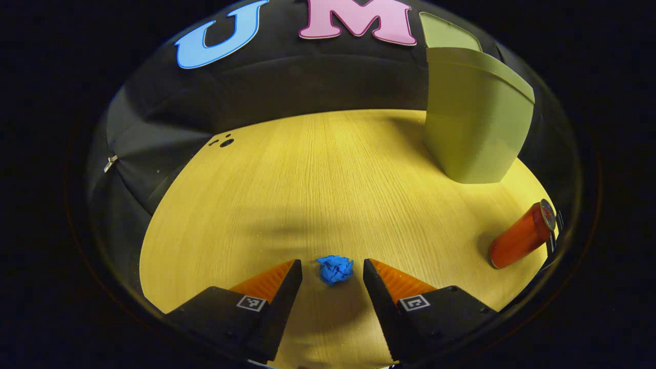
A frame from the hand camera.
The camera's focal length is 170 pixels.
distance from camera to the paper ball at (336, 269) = 5.6 in
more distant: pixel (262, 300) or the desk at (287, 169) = The desk at (287, 169)
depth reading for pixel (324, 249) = 7.2 in
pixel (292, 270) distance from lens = 4.8 in
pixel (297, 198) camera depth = 9.8 in
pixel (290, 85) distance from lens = 15.2 in
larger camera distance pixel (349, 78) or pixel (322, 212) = Pixel (349, 78)
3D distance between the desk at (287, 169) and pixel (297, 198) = 3.4 in
